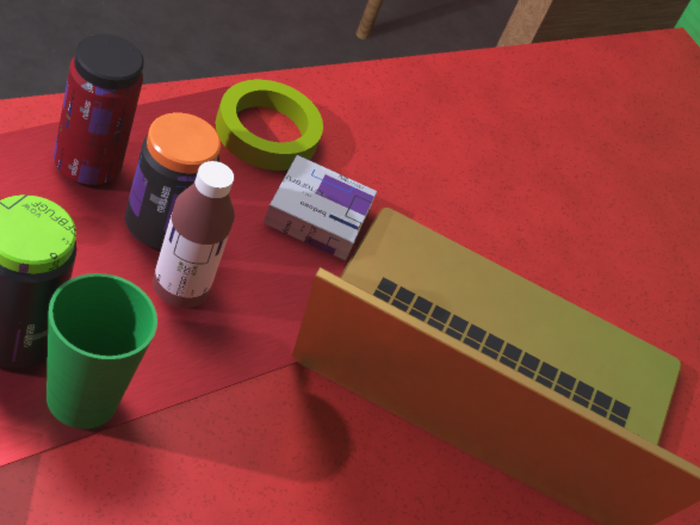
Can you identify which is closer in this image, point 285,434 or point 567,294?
point 285,434

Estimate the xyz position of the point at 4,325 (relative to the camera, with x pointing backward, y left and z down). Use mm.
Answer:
(-1051, 273, 49)

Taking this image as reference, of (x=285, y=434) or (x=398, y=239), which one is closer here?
(x=285, y=434)

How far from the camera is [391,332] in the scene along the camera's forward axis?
101.9cm

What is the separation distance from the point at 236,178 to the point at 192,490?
363mm

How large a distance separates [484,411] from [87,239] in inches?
15.78

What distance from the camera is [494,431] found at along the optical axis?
110.0 centimetres

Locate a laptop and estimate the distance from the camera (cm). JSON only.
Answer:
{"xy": [494, 393], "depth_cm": 102.5}

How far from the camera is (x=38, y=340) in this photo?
1.077m

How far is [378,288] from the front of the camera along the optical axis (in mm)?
1263

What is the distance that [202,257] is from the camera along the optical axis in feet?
3.755

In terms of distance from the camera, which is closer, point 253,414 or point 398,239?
point 253,414

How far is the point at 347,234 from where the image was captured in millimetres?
1276

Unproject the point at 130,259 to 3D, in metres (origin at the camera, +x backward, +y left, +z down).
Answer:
(-1.213, 0.200, -0.003)

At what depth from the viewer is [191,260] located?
114.7 cm

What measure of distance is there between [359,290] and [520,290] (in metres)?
0.362

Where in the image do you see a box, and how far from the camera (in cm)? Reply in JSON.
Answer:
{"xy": [320, 207], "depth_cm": 128.9}

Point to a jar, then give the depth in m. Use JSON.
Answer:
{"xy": [18, 279], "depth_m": 1.011}

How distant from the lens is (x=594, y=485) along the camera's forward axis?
109.5cm

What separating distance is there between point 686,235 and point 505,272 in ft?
0.855
